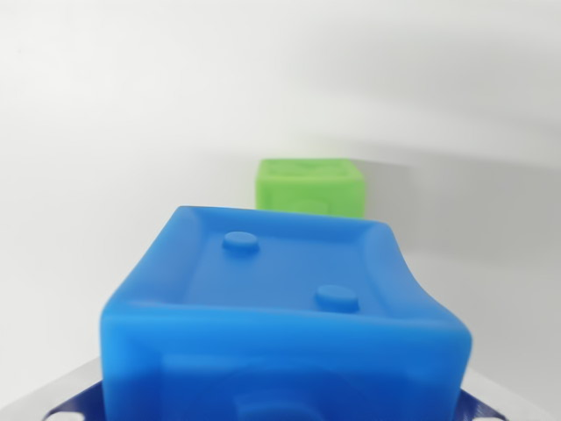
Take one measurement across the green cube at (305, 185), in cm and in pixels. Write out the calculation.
Actual size: about 5.3 cm
Opposite edges: (255, 183), (364, 189)
Apparent size = sqrt((364 - 255)^2 + (189 - 183)^2) = 109 px
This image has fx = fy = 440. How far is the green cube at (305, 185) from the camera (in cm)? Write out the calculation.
Depth = focal length * actual size / apparent size = 440 * 5.3 / 109 = 21.4 cm
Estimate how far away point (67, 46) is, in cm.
24.4
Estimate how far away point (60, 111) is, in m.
0.253
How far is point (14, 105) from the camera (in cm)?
25.2
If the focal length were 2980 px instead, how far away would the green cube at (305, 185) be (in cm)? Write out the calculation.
Depth = focal length * actual size / apparent size = 2980 * 5.3 / 109 = 144.9 cm
